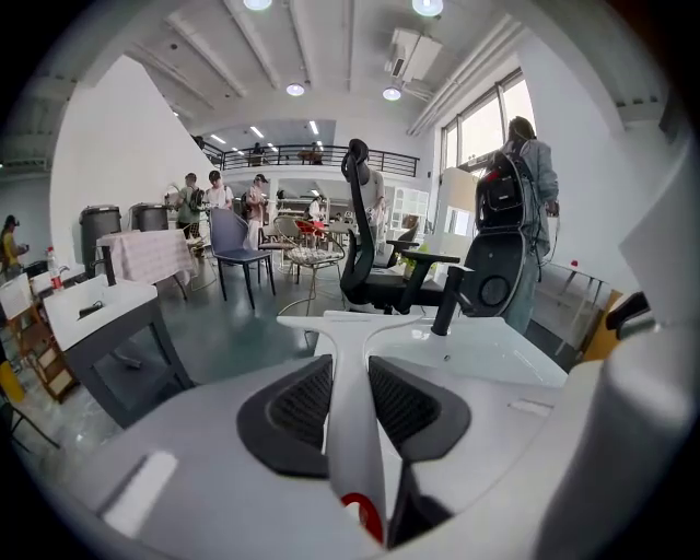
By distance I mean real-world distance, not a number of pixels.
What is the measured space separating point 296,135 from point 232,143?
8.366ft

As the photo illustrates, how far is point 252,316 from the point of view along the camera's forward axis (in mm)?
1169

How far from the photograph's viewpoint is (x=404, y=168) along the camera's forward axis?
5275 mm

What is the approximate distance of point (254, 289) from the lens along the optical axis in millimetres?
1624

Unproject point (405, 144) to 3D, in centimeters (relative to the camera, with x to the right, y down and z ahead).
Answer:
(208.4, -491.5, 494.8)

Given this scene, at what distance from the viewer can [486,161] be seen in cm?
245.3

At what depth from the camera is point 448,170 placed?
7.223ft

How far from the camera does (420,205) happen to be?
4141 millimetres

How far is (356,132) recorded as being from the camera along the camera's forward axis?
4.87 metres

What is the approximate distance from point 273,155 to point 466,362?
7.62 m

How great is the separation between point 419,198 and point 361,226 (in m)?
4.34

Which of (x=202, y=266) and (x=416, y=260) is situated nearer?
(x=416, y=260)

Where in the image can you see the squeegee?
(348, 421)

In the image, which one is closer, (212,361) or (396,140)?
(212,361)

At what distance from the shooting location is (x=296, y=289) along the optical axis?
1750 mm

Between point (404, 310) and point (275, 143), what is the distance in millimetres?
7859

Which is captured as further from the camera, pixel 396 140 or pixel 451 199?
pixel 396 140

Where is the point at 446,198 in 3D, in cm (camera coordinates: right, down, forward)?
(162.3, -131.4, 234.5)
